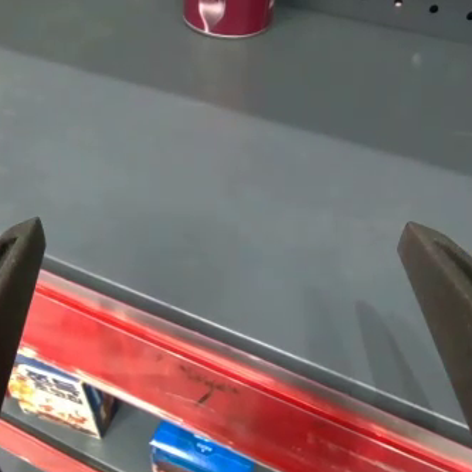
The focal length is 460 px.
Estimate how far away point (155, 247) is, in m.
0.193
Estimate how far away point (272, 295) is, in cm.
17.8
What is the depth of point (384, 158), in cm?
23.0
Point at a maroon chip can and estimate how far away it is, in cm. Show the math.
Position in the image: (237, 21)
Endpoints: (184, 16), (271, 16)
Apparent size = 271 - 184 = 87 px
Real size ≈ 6.3 cm
Depth = focal length · real size / apparent size = 460 · 6.3 / 87 = 33.3 cm
